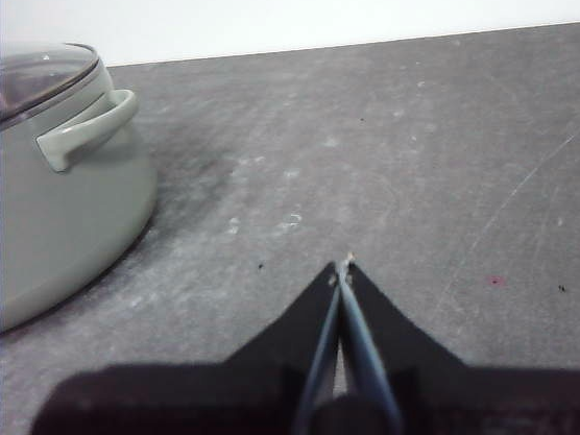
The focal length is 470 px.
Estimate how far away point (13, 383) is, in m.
0.279
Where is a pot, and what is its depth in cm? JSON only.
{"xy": [78, 176], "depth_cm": 30.2}
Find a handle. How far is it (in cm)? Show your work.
Location: (57, 143)
Edges: (45, 157), (136, 99)
Size in pixels = sqrt((136 - 45)**2 + (157 - 99)**2) = 108 px
True size ~ 6.5 cm
Depth = focal length * true size / size in pixels = 470 * 6.5 / 108 = 28.3 cm
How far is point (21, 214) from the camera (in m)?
0.279
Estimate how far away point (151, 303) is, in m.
0.320
